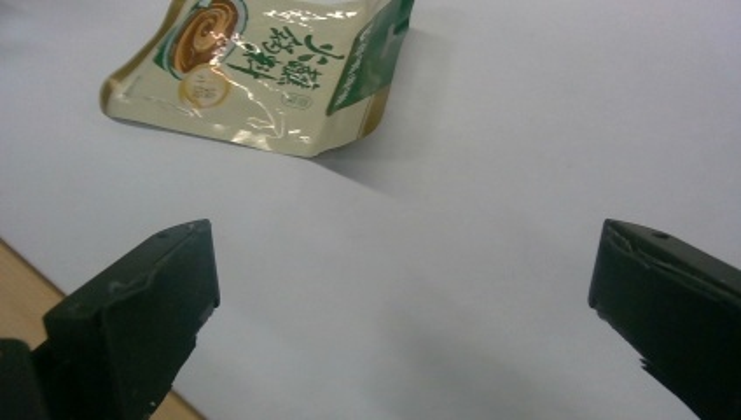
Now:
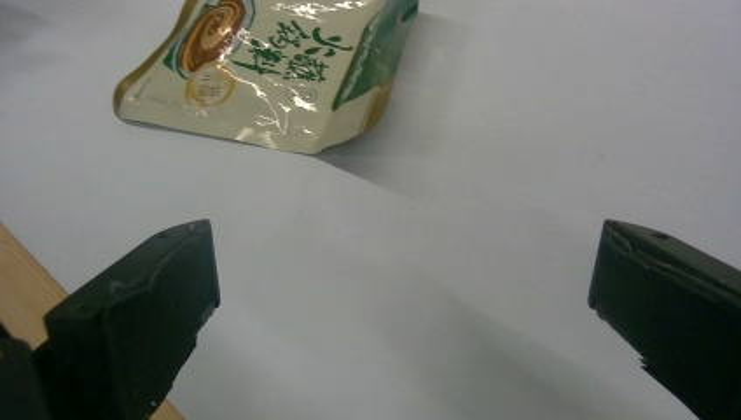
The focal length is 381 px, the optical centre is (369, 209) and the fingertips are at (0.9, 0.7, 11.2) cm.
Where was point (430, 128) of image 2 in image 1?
[419, 136]
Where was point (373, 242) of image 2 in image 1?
[369, 242]
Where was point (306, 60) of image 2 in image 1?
[300, 67]
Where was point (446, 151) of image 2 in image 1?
[435, 158]
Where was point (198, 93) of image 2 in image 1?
[192, 94]
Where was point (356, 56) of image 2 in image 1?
[348, 64]
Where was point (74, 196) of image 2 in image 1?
[62, 195]
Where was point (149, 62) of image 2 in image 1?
[137, 59]
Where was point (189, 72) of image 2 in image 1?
[182, 73]
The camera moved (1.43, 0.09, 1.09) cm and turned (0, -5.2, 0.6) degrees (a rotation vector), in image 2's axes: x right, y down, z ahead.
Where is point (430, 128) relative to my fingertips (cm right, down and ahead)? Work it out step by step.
Match in image 1: (419, 136)
Lens distortion: small
Without the rotation = (419, 136) rotated by (0, 5.2, -0.6) degrees = (454, 134)
Parallax in x = 454 - 430 = 24 px
Pixels from centre = 454 - 369 = 85 px
Depth = (focal length · move right - pixels from centre · move ahead) / parallax = (381 · 1.43 - 85 · 1.09) / 24 = (544.83 - 92.65) / 24 = 452.18 / 24 = 18.8 cm
Right of the camera = (x - centre x) · depth / focal length = (430 - 369) · 18.8 / 381 = 3.0 cm
Down from the camera = (y - centre y) · depth / focal length = (128 - 209) · 18.8 / 381 = -4.0 cm
Offset = (right, down, depth) - fingertips = (3.0, -4.0, 18.8) - (0.9, 0.7, 11.2) = (2.1, -4.7, 7.6) cm
Would closing now pinch that exact spot? no
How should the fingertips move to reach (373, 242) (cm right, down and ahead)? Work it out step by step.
Match in image 1: (369, 242)
Lens distortion: small
Without the rotation = (369, 242) rotated by (0, 5.2, -0.6) degrees = (404, 242)
Parallax in x = 404 - 373 = 31 px
Pixels from centre = 404 - 369 = 35 px
Depth = (focal length · move right - pixels from centre · move ahead) / parallax = (381 · 1.43 - 35 · 1.09) / 31 = (544.83 - 38.15) / 31 = 506.68 / 31 = 16.3 cm
Right of the camera = (x - centre x) · depth / focal length = (373 - 369) · 16.3 / 381 = 0.2 cm
Down from the camera = (y - centre y) · depth / focal length = (242 - 209) · 16.3 / 381 = 1.4 cm
Offset = (right, down, depth) - fingertips = (0.2, 1.4, 16.3) - (0.9, 0.7, 11.2) = (-0.7, 0.7, 5.1) cm
Would closing now pinch that exact spot? no
